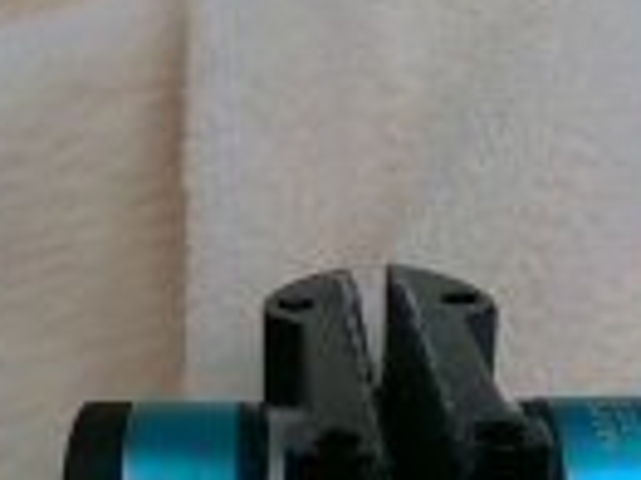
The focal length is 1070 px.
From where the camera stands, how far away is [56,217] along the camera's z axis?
0.476 feet

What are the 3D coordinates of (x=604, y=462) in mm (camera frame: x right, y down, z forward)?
(22, 17, 83)

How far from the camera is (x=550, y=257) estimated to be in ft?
0.547

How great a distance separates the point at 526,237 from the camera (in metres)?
0.167

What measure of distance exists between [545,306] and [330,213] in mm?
37

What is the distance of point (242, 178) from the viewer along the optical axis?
14.3 cm

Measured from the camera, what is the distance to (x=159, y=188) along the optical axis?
15.0cm

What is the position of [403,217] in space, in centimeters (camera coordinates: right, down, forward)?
(1.2, -0.3, 16.4)

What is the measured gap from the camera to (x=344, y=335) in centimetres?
10.2

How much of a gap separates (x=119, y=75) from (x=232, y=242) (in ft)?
0.118

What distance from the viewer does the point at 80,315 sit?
5.61 inches

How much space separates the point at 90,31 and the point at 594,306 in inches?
3.43

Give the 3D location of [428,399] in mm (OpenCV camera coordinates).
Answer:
(9, 14, 90)

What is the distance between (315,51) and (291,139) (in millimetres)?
19

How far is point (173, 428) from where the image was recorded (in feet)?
0.290

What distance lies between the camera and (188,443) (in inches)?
3.43
